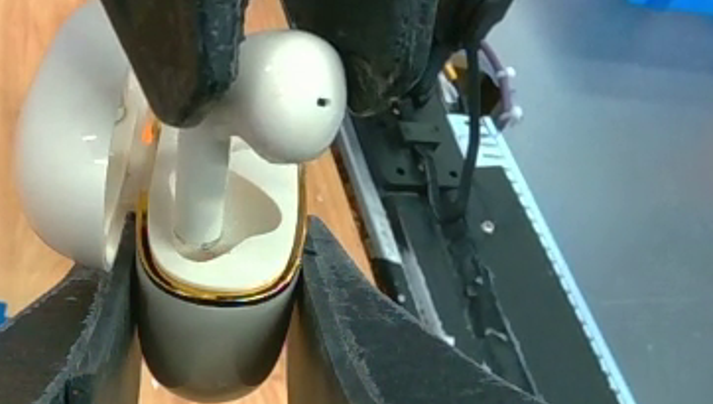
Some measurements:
Is the spot at pixel (190, 83) more distant from the camera than 7 cm? yes
Is the spot at pixel (146, 26) at less than 6 cm from the camera? no
Tell me the distance from the viewpoint to the spot at pixel (75, 194). In cm, please. around 9.7 cm
closer one? the spot at pixel (99, 375) / the spot at pixel (692, 127) the spot at pixel (99, 375)
is the camera less than 4.9 cm away from the spot at pixel (211, 347) no
